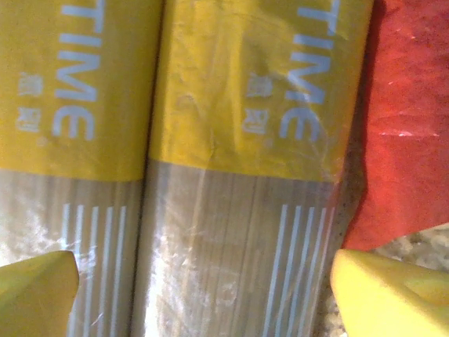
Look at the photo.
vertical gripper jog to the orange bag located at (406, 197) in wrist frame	Up 0.8 centimeters
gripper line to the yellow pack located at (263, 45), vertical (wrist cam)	Up 5.8 centimeters
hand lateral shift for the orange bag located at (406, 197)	Right 7.4 centimeters
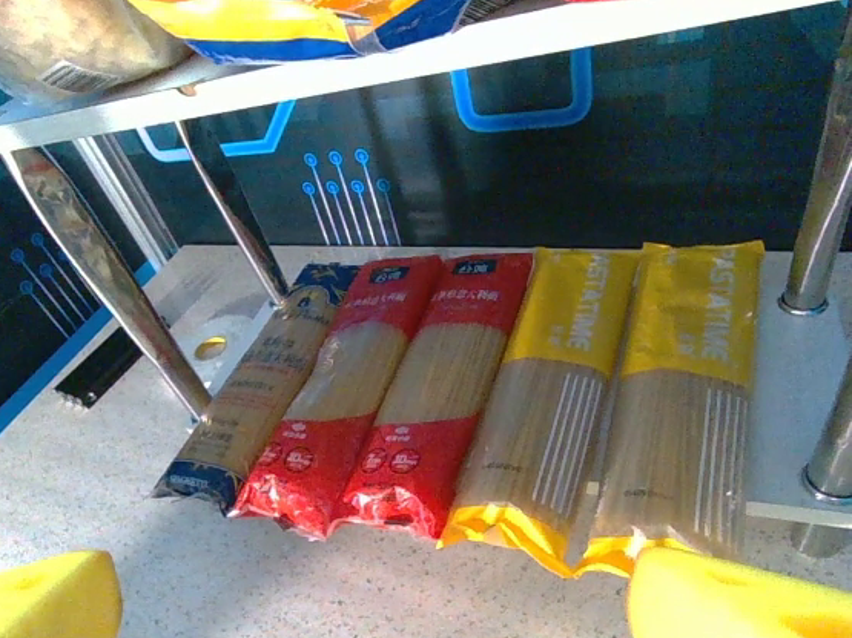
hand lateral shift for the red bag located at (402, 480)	Right 2.3 centimeters
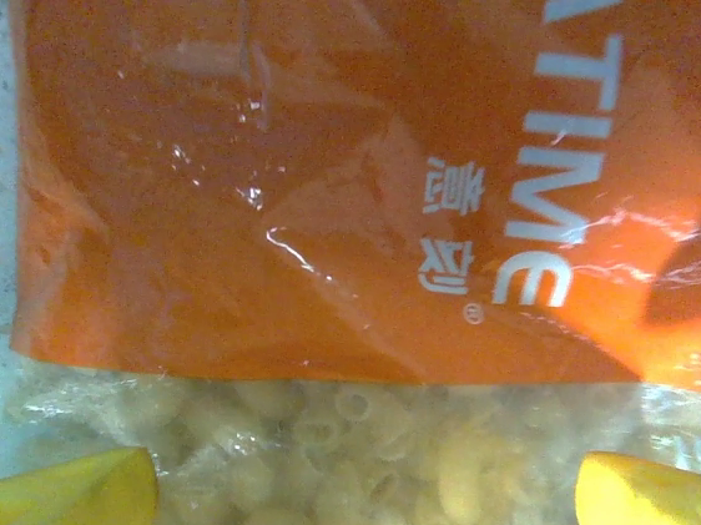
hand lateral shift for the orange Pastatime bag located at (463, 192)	Right 1.9 centimeters
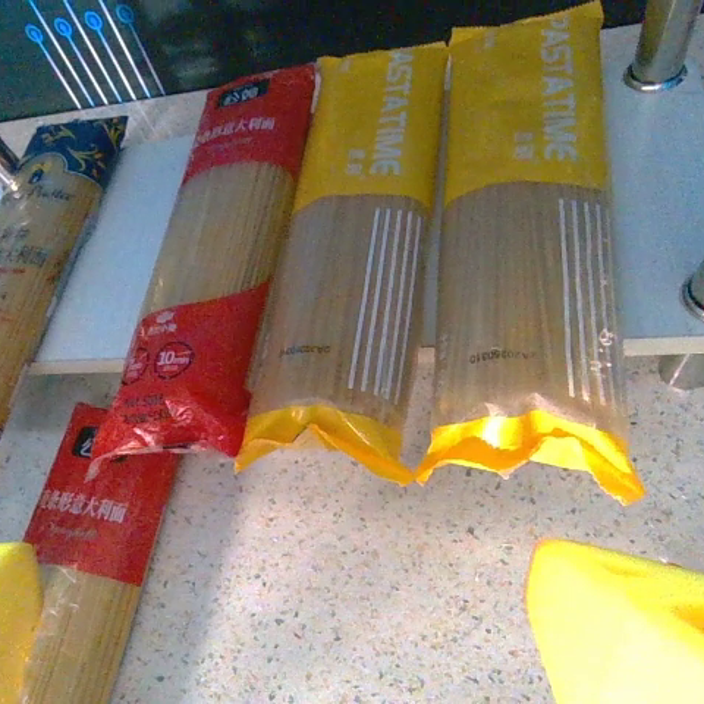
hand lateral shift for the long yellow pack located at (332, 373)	Right 2.3 centimeters
